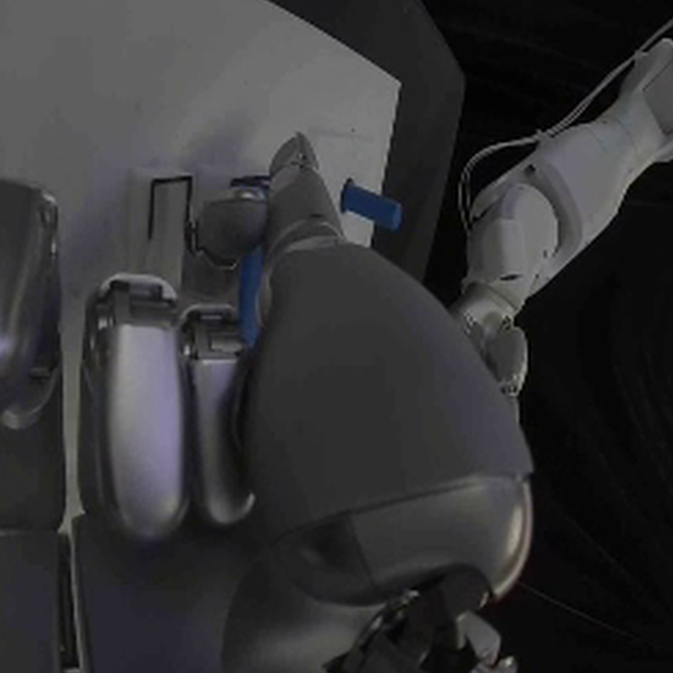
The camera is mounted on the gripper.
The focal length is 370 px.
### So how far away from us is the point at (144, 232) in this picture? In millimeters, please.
about 121 millimeters

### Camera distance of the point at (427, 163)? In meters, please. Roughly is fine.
about 0.50 meters

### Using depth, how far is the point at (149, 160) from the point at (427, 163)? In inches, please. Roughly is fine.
about 18 inches

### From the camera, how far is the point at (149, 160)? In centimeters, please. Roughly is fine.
about 11 centimeters

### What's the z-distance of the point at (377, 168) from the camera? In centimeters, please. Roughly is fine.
about 32 centimeters

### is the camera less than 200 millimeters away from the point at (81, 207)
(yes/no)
yes

